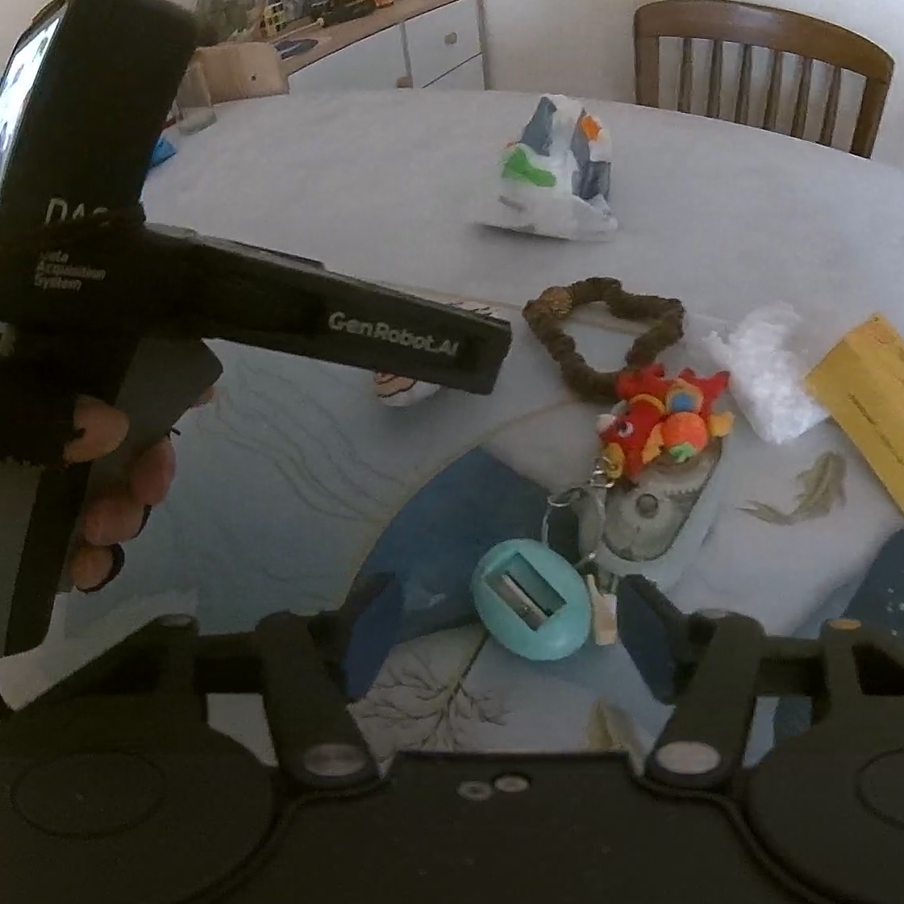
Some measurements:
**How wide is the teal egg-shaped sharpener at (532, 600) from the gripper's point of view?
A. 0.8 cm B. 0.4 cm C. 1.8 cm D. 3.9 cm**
D

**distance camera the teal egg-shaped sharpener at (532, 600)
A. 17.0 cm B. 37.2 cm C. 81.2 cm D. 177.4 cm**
A

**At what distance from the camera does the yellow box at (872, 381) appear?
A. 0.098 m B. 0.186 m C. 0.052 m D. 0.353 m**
B

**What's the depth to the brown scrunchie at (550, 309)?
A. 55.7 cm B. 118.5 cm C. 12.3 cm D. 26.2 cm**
D

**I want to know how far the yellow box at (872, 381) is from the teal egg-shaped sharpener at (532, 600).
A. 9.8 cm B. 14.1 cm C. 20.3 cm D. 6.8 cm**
B

